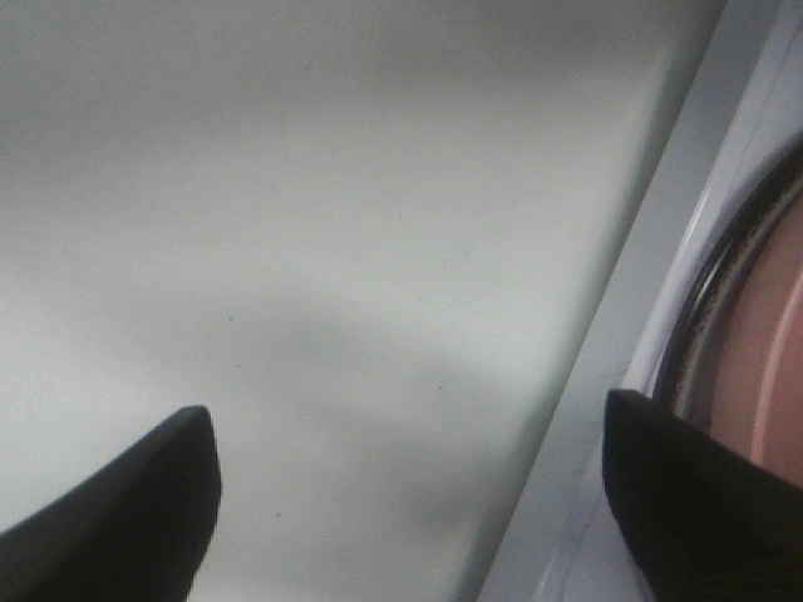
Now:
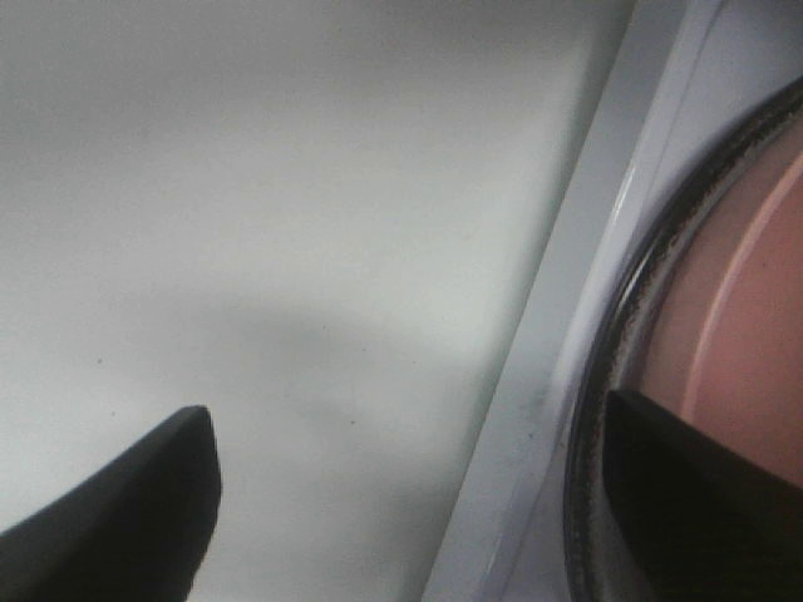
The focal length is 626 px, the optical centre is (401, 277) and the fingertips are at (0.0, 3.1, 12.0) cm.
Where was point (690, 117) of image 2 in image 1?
[771, 120]
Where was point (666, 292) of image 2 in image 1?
[738, 294]
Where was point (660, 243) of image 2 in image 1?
[739, 236]
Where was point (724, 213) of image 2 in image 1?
out of view
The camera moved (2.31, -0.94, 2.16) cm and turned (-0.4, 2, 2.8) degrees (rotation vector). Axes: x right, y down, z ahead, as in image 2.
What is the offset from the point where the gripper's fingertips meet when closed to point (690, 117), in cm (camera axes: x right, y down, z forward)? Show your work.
In image 1: (771, 120)
Lens distortion: small
With the camera's turn undone = (771, 120) rotated by (0.4, -2, -2.8) degrees = (735, 101)
Shift in x = 735 - 690 = 45 px
Pixels from centre = 735 - 401 = 334 px
Depth = (focal length · move right - pixels from centre · move ahead) / shift = (626 · 2.31 - 334 · 2.16) / 45 = (1446.06 - 721.44) / 45 = 724.62 / 45 = 16.1 cm
Right of the camera = (x - centre x) · depth / focal length = (690 - 401) · 16.1 / 626 = 7.4 cm
Down from the camera = (y - centre y) · depth / focal length = (117 - 277) · 16.1 / 626 = -4.1 cm
From the fingertips = (right, down, depth) - fingertips = (7.4, -4.1, 16.1) - (0.0, 3.1, 12.0) = (7.4, -7.2, 4.1) cm
Between the fingers? no
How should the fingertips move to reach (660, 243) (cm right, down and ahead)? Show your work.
In image 1: (739, 236)
Lens distortion: small
With the camera's turn undone = (739, 236) rotated by (0.4, -2, -2.8) degrees = (709, 217)
Shift in x = 709 - 660 = 49 px
Pixels from centre = 709 - 401 = 308 px
Depth = (focal length · move right - pixels from centre · move ahead) / shift = (626 · 2.31 - 308 · 2.16) / 49 = (1446.06 - 665.28) / 49 = 780.78 / 49 = 15.9 cm
Right of the camera = (x - centre x) · depth / focal length = (660 - 401) · 15.9 / 626 = 6.6 cm
Down from the camera = (y - centre y) · depth / focal length = (243 - 277) · 15.9 / 626 = -0.9 cm
From the fingertips = (right, down, depth) - fingertips = (6.6, -0.9, 15.9) - (0.0, 3.1, 12.0) = (6.6, -4.0, 3.9) cm
Between the fingers? no
